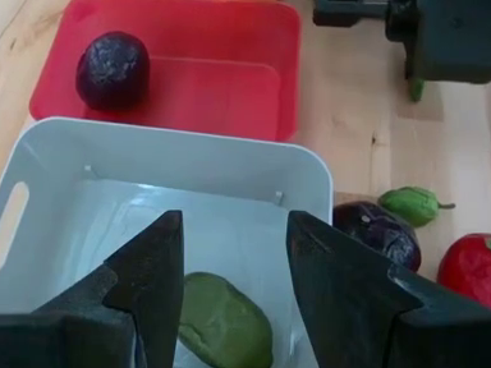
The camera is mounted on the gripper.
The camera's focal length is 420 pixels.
Input: To bring the green pod near (224, 325) over to the silver-grey basket near (40, 202), does the robot need to move it down or up in the image?
Output: up
Input: Toward which side of the frame must the green pod near (224, 325) be moved to get to the silver-grey basket near (40, 202)? Say left or right.
Output: left
